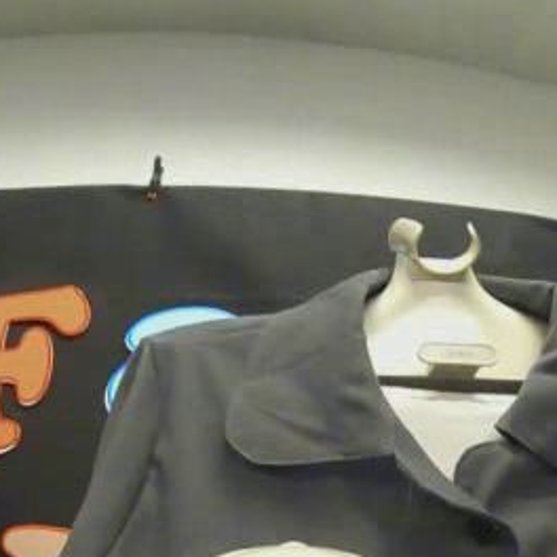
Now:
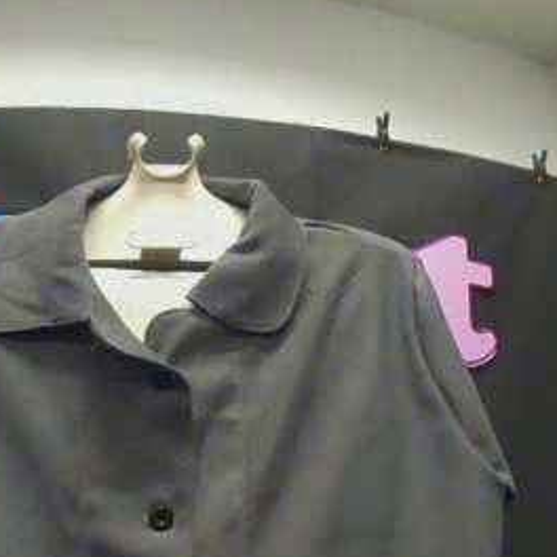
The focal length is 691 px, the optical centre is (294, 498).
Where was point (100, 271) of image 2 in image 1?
[391, 391]
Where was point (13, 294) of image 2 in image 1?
[289, 416]
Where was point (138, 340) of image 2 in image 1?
[449, 481]
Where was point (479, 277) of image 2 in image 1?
out of view
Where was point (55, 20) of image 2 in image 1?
[223, 98]
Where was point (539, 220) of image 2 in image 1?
out of view
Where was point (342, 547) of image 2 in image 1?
out of view
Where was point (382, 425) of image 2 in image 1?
out of view
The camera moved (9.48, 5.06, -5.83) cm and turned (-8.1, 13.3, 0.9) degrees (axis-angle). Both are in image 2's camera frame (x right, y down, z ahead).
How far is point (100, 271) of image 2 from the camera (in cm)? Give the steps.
Match in image 1: (391, 391)
Lens distortion: too large to triangulate
Depth by eye ~ 43.8 cm
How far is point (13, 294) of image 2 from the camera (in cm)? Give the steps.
Match in image 1: (289, 416)
Lens distortion: too large to triangulate
Depth by eye ~ 40.6 cm
